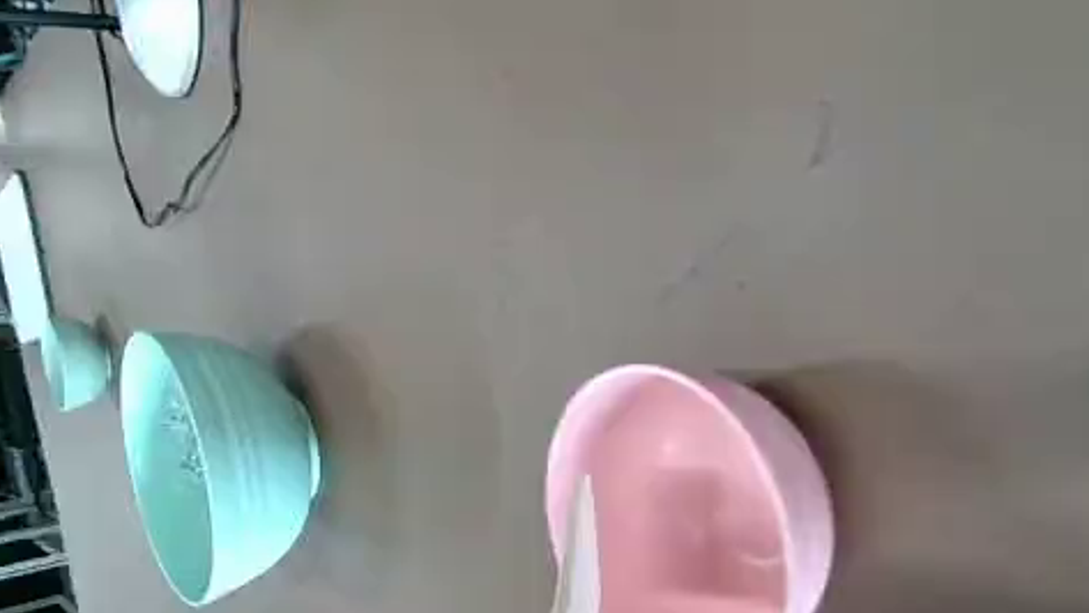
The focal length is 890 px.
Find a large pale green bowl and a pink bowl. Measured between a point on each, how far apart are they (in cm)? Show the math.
Large pale green bowl: at (217, 439), depth ≈ 56.7 cm
Pink bowl: at (707, 485), depth ≈ 35.0 cm
Difference in the image plane ≈ 28.8 cm
Depth difference = 56.7 - 35.0 = 21.7 cm
Total distance = √(difference in the image plane² + depth difference²) = √(28.8² + 21.7²) = 36.1 cm
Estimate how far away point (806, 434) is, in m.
0.33
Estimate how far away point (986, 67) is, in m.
0.26
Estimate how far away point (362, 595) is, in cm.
65.5
